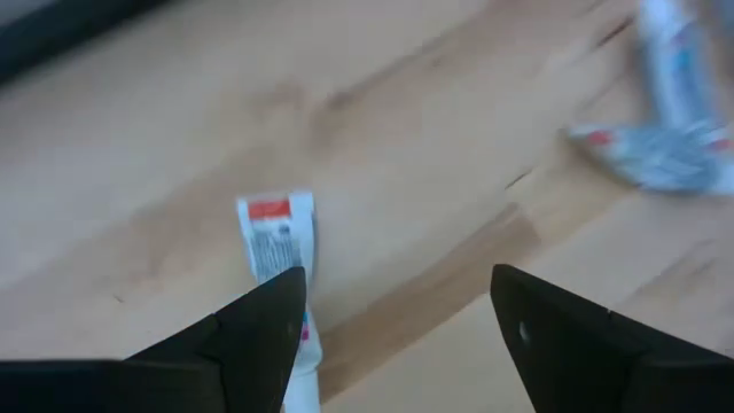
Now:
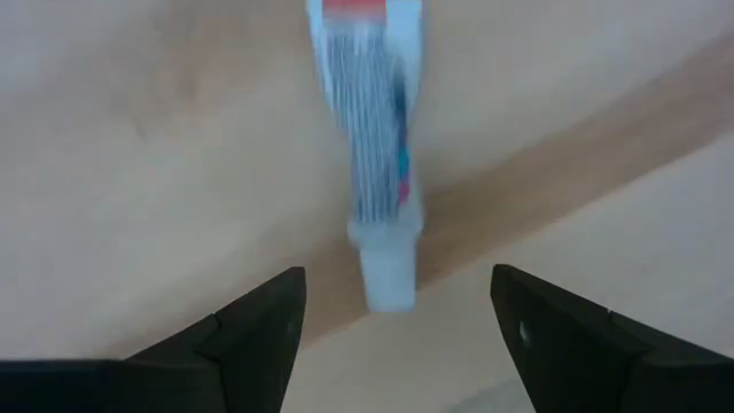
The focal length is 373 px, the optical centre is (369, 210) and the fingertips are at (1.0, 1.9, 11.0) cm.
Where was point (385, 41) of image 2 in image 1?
[290, 229]
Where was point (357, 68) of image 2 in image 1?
[271, 250]
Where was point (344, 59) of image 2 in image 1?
[263, 246]
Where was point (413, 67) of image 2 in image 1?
[307, 245]
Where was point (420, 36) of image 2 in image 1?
[312, 224]
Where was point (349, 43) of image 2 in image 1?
[265, 236]
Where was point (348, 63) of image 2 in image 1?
[265, 248]
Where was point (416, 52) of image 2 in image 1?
[310, 234]
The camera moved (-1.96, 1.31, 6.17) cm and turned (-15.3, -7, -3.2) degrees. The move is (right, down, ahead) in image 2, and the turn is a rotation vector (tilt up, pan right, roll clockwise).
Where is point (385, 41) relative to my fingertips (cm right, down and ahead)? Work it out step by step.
Same point in image 1: (290, 229)
Lens distortion: small
Corrected for the turn = (290, 229) rotated by (15.3, 7, 3.2) degrees = (337, 125)
Disparity in y = 125 − 41 = 84 px
Pixels from centre = 125 − 210 = -85 px
Depth = (focal length × move down − pixels from centre × move ahead) / disparity = (373 × 1.31 − (-85) × 6.17) / 84 = (488.63 − (-524.45)) / 84 = 1013.08 / 84 = 12.1 cm
Right of the camera = (x − centre x) × depth / focal length = (385 − 369) × 12.1 / 373 = 0.5 cm
Down from the camera = (y − centre y) × depth / focal length = (41 − 210) × 12.1 / 373 = -5.5 cm
From the fingertips = (right, down, depth) − fingertips = (0.5, -5.5, 12.1) − (1.0, 1.9, 11.0) = (-0.5, -7.4, 1.1) cm
Between the fingers? no
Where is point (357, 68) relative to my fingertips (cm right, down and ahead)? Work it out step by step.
Same point in image 1: (271, 250)
Lens distortion: small
Corrected for the turn = (271, 250) rotated by (15.3, 7, 3.2) degrees = (319, 146)
Disparity in y = 146 − 68 = 78 px
Pixels from centre = 146 − 210 = -64 px
Depth = (focal length × move down − pixels from centre × move ahead) / disparity = (373 × 1.31 − (-64) × 6.17) / 78 = (488.63 − (-394.88)) / 78 = 883.51 / 78 = 11.3 cm
Right of the camera = (x − centre x) × depth / focal length = (357 − 369) × 11.3 / 373 = -0.4 cm
Down from the camera = (y − centre y) × depth / focal length = (68 − 210) × 11.3 / 373 = -4.3 cm
From the fingertips = (right, down, depth) − fingertips = (-0.4, -4.3, 11.3) − (1.0, 1.9, 11.0) = (-1.4, -6.2, 0.3) cm
Between the fingers? no
